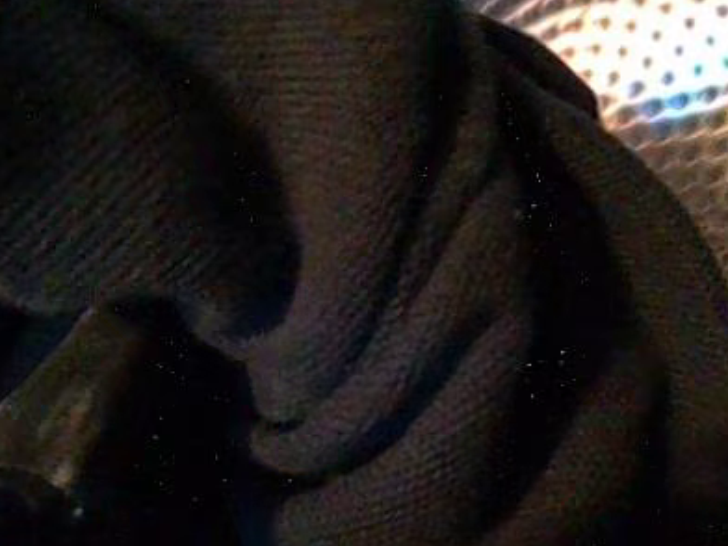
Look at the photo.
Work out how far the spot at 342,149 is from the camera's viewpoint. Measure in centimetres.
Approximately 6.1 cm.

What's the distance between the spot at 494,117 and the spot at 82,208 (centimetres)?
They're about 3.5 cm apart.

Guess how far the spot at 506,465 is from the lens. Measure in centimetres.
About 7.1 cm from the camera.

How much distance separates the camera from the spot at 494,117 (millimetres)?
Close to 64 mm.

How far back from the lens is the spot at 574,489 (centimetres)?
7.4 cm or so.

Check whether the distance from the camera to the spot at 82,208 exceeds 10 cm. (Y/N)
N

